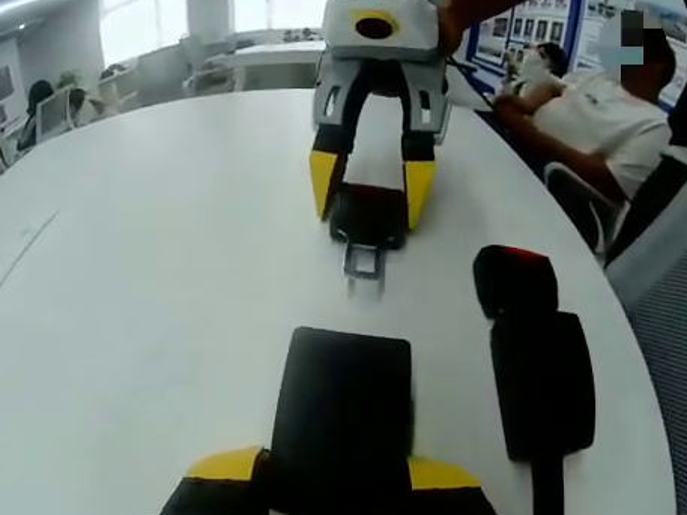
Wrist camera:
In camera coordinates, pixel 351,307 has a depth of 17.5cm.
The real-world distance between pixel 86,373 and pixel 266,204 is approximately 18.0cm.
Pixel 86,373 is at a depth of 12.6cm.
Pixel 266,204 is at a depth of 24.8cm.
